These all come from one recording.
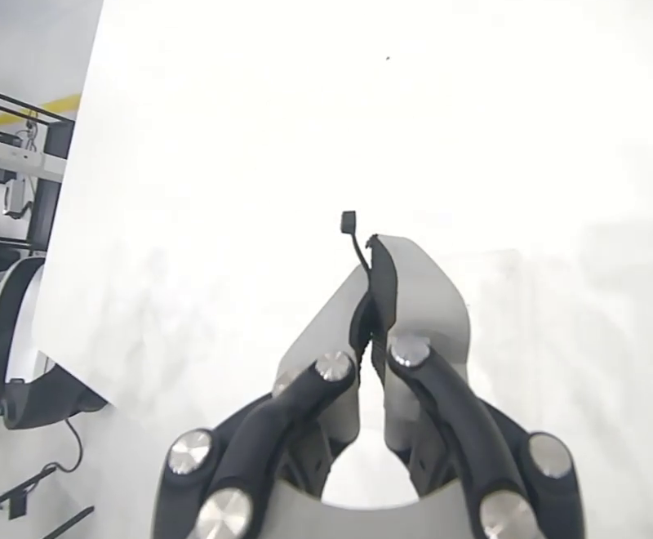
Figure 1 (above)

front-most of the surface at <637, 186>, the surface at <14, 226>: the surface at <637, 186>
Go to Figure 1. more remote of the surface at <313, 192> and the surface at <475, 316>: the surface at <313, 192>
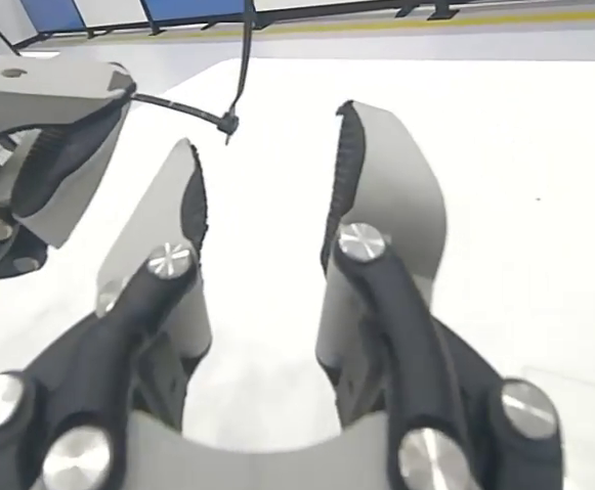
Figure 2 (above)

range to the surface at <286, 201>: 15.3 inches
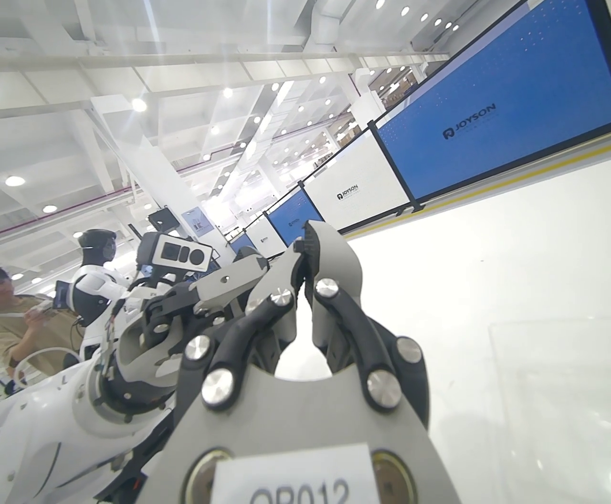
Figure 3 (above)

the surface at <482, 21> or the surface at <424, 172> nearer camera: the surface at <424, 172>
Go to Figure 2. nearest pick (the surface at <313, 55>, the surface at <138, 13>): the surface at <313, 55>
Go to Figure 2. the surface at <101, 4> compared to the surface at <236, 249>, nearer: the surface at <236, 249>
